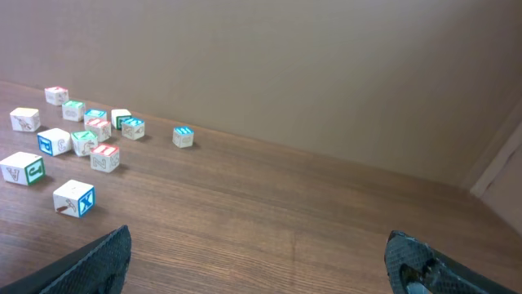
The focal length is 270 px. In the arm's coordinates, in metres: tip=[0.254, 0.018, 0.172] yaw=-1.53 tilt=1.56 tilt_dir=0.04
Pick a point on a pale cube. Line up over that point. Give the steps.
Pale cube: at (22, 167)
Where the gripper would land: below the image
Error right in the image ≈ -0.268 m
Error up in the image ≈ 0.214 m
Image right, in the arm's axes = (cos(yaw), sin(yaw)) = (cos(-1.53), sin(-1.53)) = (0.041, -0.999)
Image up, in the arm's axes = (-sin(yaw), cos(yaw)) = (0.999, 0.041)
Move = error right × image right + error up × image up = -0.268 × (0.041, -0.999) + 0.214 × (0.999, 0.041) = (0.203, 0.277) m
New position = tip + move = (0.254, 0.018) + (0.203, 0.277) = (0.457, 0.295) m
Distance to move = √(0.203² + 0.277²) = 0.343 m
Lined up before moving (within 0.02 m)? 0.343 ≥ 0.02, so no
